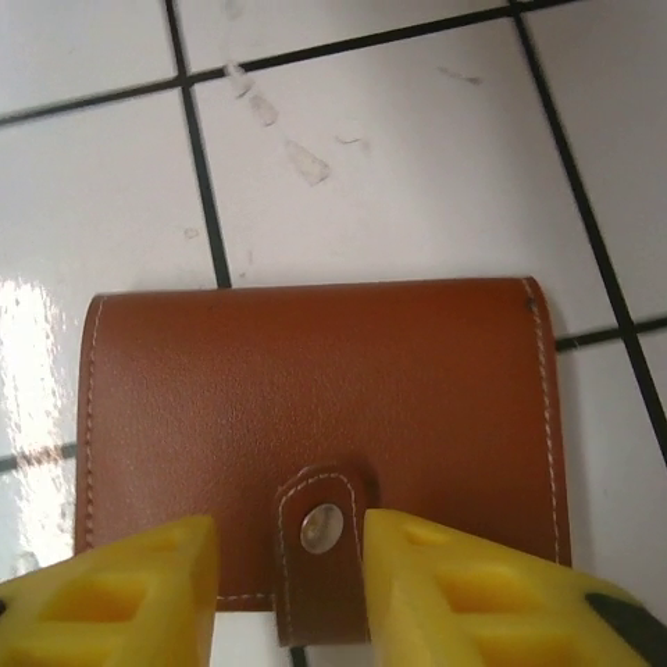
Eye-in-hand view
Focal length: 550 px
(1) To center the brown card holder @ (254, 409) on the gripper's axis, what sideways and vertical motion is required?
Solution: Left by 0.3 in, up by 0.2 in
